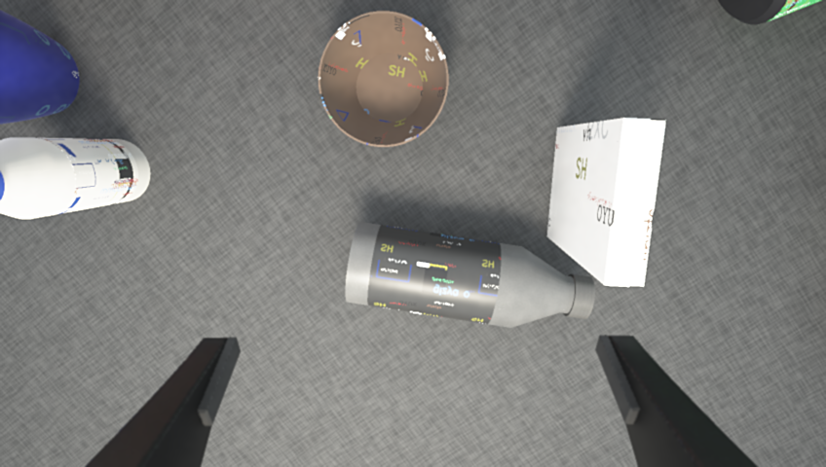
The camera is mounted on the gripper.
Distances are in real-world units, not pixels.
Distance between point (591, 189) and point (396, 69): 16.3 cm
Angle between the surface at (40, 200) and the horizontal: 68 degrees
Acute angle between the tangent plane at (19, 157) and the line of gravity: 22 degrees
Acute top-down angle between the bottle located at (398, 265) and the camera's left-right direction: 8 degrees
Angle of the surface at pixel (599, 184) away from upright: 0 degrees
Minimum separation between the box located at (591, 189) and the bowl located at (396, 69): 8.2 cm
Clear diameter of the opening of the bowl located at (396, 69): 8.0 cm
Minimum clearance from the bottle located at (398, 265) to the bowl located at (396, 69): 5.4 cm
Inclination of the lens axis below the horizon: 79 degrees
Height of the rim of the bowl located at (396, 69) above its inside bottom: 4.1 cm
